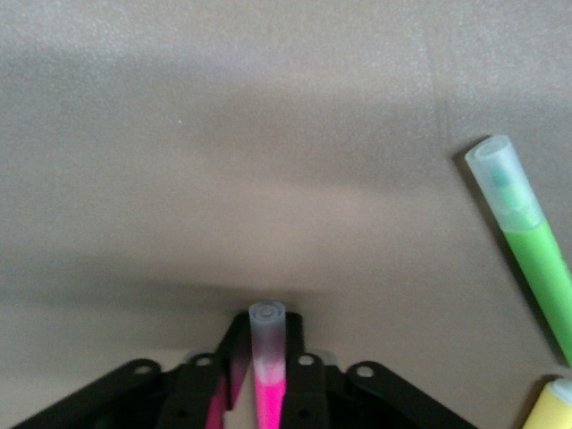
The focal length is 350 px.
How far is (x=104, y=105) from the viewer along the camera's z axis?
124 millimetres

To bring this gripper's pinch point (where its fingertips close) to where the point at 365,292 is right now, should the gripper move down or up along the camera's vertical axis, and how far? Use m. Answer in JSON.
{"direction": "up", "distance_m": 0.029}

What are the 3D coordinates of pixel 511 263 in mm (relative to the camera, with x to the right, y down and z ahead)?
(98, 20, 152)

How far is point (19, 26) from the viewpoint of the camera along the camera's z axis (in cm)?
11.4

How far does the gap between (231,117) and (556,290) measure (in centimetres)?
14.8

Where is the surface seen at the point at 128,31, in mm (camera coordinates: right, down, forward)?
(-54, -63, 115)

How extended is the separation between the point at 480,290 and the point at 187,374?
12.9 centimetres

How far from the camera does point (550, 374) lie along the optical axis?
17.4cm

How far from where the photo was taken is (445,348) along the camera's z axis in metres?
0.17

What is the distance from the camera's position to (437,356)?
0.17 meters

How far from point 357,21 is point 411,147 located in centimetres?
4.9

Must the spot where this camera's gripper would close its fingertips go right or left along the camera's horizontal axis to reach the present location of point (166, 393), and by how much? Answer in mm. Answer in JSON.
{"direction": "left", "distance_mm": 28}

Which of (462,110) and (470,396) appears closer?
(462,110)

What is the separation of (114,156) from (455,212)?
137 millimetres

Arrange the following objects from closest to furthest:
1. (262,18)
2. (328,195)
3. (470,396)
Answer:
(262,18)
(328,195)
(470,396)

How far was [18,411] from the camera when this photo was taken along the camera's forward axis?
0.18m

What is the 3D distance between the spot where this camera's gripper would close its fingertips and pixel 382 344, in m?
0.06

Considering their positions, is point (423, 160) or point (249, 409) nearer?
point (423, 160)

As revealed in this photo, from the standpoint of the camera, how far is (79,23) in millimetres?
114

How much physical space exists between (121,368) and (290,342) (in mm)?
60

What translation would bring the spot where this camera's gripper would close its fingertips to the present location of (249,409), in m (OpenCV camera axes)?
(-0.010, 0.038, 0.016)

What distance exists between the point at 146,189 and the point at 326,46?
8.5 centimetres

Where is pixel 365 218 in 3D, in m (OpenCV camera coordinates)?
(0.031, 0.000, 0.142)

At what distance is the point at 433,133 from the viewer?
0.13 metres

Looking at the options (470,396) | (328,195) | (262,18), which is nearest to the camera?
(262,18)

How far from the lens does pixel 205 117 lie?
0.13 metres
